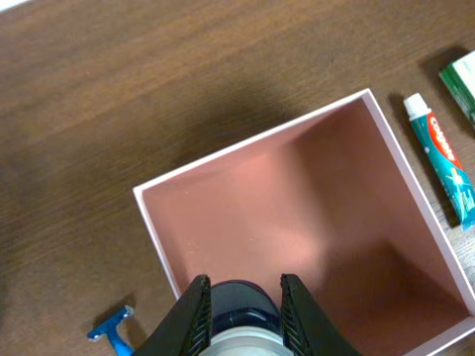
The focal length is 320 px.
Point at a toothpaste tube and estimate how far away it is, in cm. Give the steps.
Position in the image: (443, 159)
Endpoints: (412, 96), (474, 223)
Span in pixels = sqrt((474 - 412)**2 + (223 - 96)**2) = 141 px
Physical span ~ 14.3 cm
Distance = focal length * physical span / span in pixels = 320 * 14.3 / 141 = 32.5 cm
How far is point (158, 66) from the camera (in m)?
0.335
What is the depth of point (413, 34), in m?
0.356
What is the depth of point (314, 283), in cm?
31.3
